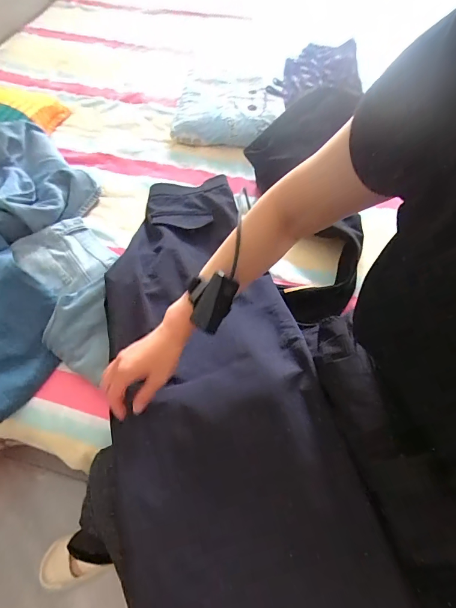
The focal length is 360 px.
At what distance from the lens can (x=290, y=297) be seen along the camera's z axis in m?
0.64

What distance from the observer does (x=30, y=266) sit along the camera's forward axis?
0.71m

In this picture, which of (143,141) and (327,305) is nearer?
(327,305)

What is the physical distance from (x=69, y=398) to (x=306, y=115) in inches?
30.16

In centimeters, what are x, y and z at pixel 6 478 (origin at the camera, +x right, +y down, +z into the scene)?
(-57.2, 45.1, 91.4)

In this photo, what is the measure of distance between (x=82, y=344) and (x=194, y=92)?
30.44 inches

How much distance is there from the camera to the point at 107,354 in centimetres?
58.2

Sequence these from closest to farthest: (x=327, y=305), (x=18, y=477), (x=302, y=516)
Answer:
(x=302, y=516) < (x=327, y=305) < (x=18, y=477)

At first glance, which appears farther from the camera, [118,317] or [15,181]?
[15,181]

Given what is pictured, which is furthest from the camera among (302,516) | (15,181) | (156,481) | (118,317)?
(15,181)

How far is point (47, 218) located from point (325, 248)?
57.1cm

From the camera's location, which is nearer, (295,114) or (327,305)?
(327,305)

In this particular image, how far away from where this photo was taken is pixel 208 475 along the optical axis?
44.8cm

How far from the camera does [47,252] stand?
728 millimetres

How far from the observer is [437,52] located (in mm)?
266

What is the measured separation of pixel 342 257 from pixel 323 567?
1.577 ft

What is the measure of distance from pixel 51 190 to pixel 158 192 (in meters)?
0.24

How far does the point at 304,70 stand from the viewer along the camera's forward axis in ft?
3.24

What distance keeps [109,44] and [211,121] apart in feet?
2.72

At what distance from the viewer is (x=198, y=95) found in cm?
100.0

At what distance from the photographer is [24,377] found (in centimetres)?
57.8

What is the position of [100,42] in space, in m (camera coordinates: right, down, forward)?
(-0.483, -0.988, 1.374)

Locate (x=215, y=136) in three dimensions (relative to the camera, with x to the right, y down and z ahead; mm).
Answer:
(-32, -437, 947)
